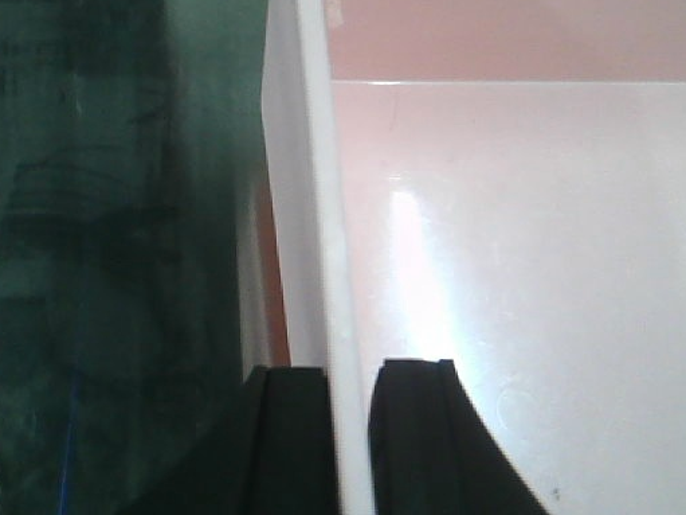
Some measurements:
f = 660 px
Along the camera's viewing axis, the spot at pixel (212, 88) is 254 millimetres out.
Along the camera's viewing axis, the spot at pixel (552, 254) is 213 millimetres out.
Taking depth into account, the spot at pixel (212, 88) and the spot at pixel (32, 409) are 129 millimetres apart.
